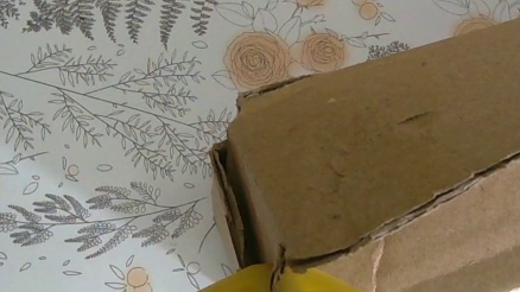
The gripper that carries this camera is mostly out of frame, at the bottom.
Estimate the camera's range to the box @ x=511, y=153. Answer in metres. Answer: 0.097 meters
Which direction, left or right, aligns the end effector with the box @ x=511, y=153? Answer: right
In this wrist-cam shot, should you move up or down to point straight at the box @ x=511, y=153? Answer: up
